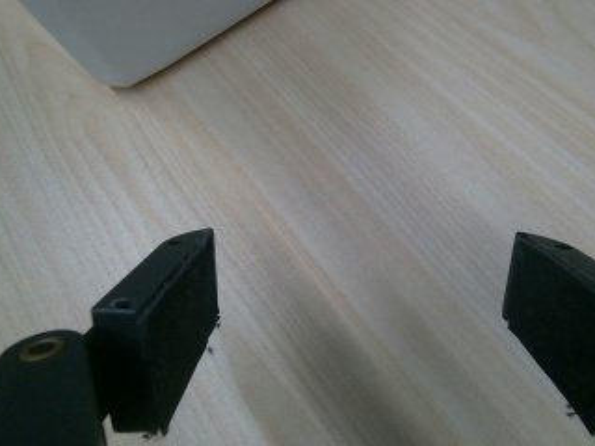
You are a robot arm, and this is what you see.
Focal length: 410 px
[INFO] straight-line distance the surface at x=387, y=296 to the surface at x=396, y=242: 2 cm
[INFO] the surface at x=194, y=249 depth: 9 cm
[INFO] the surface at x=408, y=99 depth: 16 cm
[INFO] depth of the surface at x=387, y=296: 14 cm
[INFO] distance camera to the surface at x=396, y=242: 14 cm
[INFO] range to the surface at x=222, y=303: 14 cm
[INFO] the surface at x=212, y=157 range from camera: 16 cm
